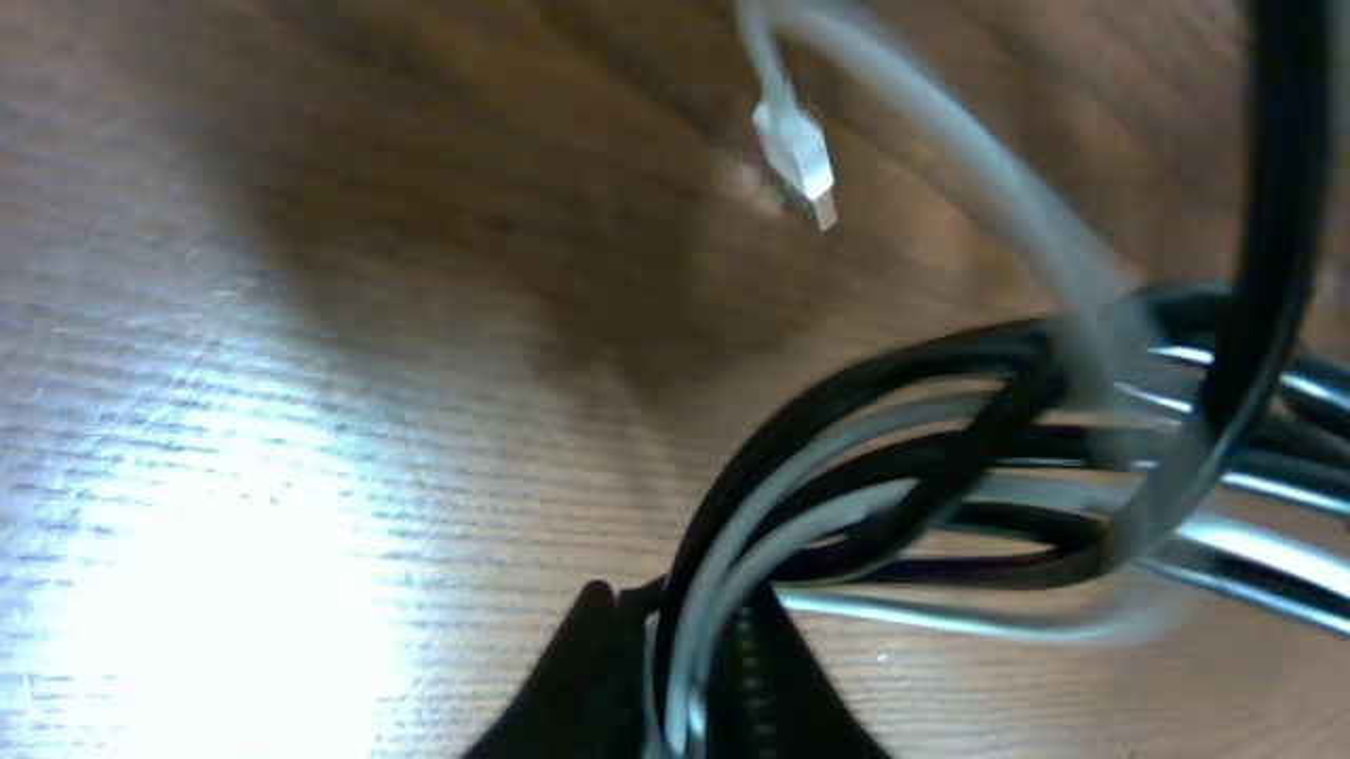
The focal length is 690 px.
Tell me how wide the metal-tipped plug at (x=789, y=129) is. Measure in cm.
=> It measures about 1.1 cm.
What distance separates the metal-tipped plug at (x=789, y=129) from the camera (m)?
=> Looks like 0.134 m.
